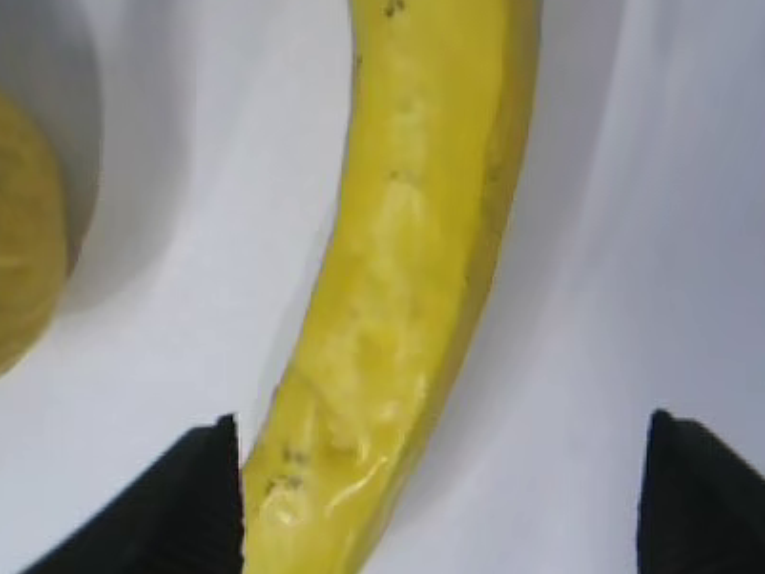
How far would the fingers have to move in a straight line to touch the banana at (x=405, y=208)? Measure in meters. A rough figure will do. Answer: Distance is 0.06 metres.
